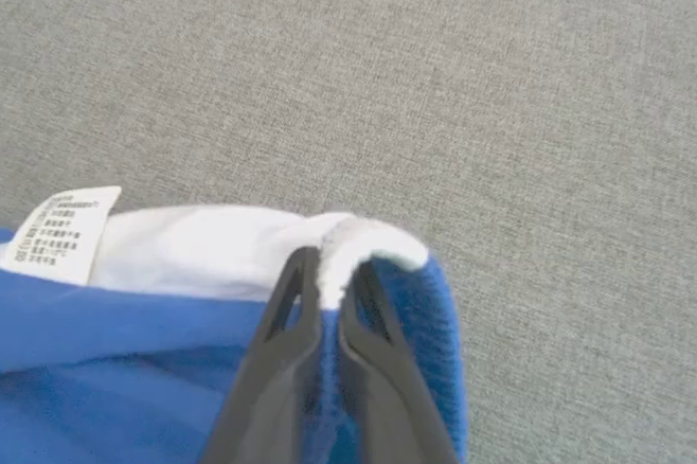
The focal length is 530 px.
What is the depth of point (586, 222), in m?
0.160
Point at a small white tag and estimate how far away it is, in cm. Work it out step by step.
Pixel: (64, 234)
Endpoints: (41, 278), (73, 189)
Span in pixels = √((73 − 41)² + (278 − 189)²) = 95 px
Physical span ≈ 2.5 cm
Depth = focal length × physical span / span in pixels = 530 × 2.5 / 95 = 13.9 cm
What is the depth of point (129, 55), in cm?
19.3
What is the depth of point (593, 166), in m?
0.167
